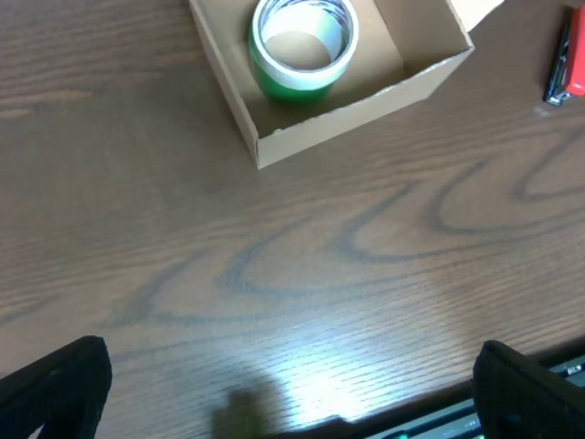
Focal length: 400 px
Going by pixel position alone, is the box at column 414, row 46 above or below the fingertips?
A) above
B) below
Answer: A
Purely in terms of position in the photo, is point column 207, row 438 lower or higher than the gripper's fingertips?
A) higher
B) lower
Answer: B
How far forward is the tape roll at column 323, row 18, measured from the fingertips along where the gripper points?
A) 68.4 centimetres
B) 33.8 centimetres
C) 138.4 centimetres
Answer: B
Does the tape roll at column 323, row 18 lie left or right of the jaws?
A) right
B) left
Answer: A
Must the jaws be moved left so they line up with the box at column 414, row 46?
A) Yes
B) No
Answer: B
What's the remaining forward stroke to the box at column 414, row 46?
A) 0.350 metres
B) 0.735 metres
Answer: A
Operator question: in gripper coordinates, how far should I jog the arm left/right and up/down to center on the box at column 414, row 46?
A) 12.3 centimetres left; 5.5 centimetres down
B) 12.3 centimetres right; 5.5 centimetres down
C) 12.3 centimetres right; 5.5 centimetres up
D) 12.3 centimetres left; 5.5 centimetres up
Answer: C
